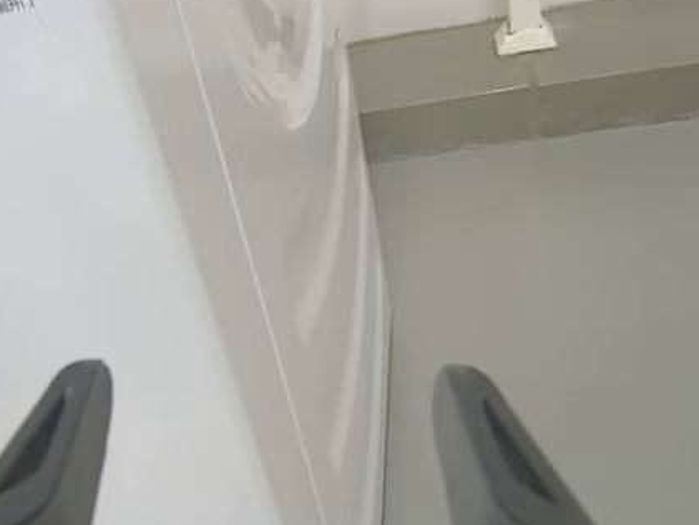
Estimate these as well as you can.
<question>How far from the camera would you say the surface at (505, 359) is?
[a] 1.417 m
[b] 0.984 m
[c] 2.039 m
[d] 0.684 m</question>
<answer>[d]</answer>
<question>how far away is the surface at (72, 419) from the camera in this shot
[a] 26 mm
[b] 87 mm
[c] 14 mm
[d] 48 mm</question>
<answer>[b]</answer>
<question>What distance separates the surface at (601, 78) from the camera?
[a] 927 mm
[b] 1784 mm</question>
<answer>[a]</answer>
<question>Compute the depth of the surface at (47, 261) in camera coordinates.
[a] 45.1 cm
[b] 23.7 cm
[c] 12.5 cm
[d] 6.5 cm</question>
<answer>[b]</answer>
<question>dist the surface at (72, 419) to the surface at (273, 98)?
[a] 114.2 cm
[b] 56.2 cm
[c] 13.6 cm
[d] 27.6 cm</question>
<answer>[d]</answer>
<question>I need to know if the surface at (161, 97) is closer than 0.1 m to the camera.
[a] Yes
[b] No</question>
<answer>[b]</answer>
